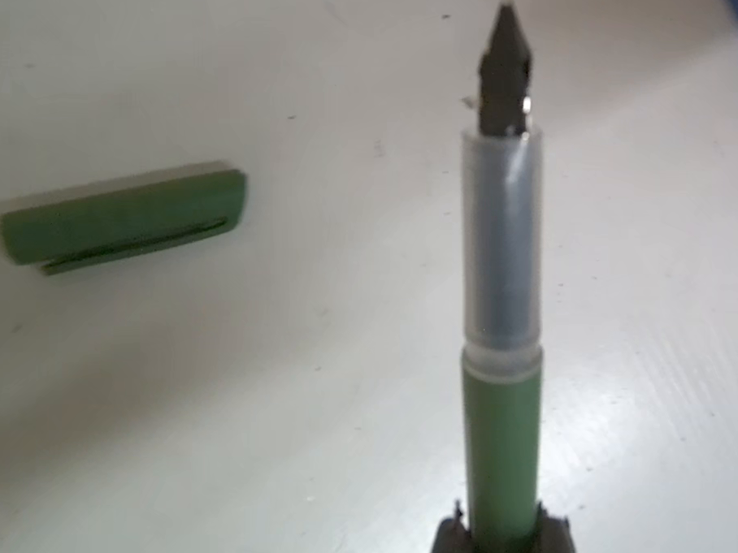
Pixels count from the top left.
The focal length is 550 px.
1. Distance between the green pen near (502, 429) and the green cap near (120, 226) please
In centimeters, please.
12.8 centimeters
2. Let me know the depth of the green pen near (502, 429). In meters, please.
0.074 meters
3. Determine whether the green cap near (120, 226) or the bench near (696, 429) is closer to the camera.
the green cap
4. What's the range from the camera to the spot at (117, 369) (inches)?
6.9 inches
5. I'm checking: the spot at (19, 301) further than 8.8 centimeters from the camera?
yes
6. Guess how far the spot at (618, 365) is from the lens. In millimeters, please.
203 millimeters
